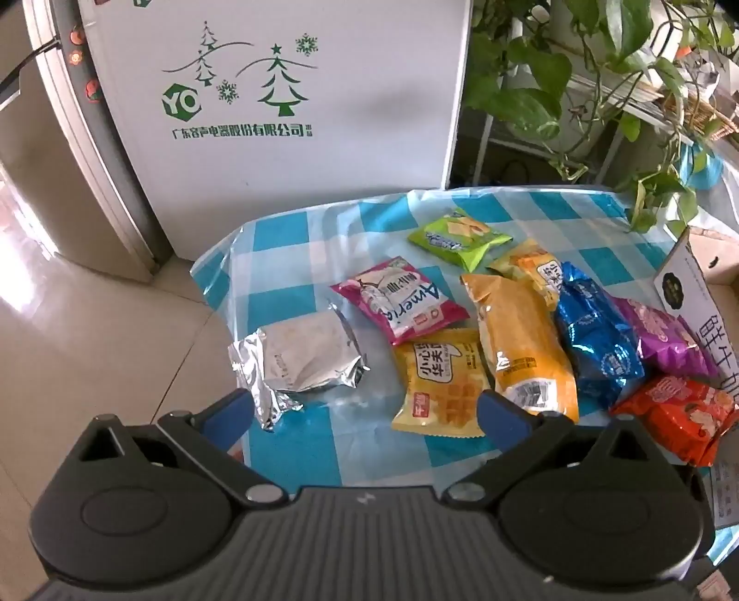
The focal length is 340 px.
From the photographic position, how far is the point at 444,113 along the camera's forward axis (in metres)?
0.295

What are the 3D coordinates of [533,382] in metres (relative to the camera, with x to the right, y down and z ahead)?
(0.094, 0.040, 0.174)

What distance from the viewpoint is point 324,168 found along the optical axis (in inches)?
15.22

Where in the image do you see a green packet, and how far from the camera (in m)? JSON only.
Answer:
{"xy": [460, 237], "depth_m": 0.302}

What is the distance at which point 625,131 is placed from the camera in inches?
10.59

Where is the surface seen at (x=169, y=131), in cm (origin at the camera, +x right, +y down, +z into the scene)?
(-27.7, -25.5, 38.1)

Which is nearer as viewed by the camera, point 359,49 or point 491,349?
point 491,349

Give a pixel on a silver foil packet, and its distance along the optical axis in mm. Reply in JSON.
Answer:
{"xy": [300, 361], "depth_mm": 210}

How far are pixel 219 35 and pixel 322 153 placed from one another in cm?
19.3

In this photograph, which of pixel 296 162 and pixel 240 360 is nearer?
pixel 240 360

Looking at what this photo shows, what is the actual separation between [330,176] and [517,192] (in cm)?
23.3

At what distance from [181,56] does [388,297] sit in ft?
1.234

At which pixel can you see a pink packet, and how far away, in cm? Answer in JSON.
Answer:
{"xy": [400, 300], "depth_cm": 25.4}

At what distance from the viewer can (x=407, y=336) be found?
0.228 meters

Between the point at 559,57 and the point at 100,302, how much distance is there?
0.932 meters

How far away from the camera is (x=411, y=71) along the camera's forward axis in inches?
10.46

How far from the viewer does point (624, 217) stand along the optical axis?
1.203ft

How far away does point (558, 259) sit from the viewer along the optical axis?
30.8cm

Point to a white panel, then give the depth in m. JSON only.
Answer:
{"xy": [277, 92], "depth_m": 0.312}

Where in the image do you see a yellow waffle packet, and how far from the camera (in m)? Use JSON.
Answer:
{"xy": [437, 384], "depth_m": 0.211}

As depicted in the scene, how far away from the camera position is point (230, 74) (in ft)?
0.978

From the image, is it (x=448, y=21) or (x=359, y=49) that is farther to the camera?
(x=359, y=49)
